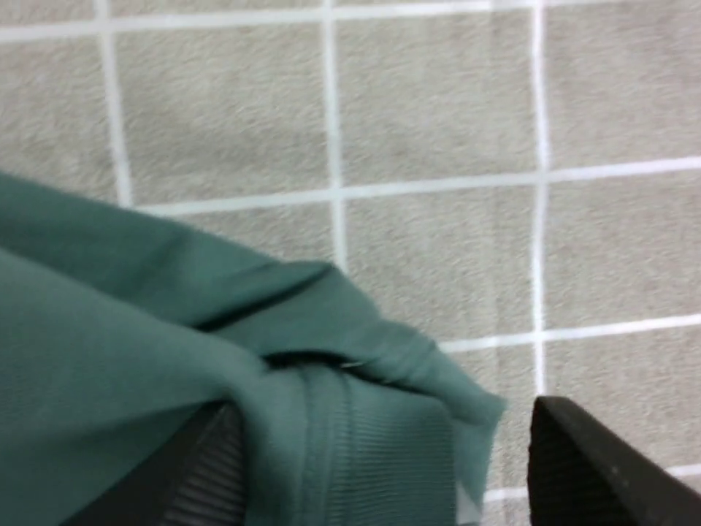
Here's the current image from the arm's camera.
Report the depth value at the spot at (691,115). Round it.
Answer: Around 16 cm
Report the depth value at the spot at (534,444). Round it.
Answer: Around 11 cm
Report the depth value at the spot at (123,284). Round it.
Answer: Around 15 cm
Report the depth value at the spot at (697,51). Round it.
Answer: Around 15 cm
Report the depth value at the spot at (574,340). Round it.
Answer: Around 16 cm
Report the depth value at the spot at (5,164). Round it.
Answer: Around 15 cm
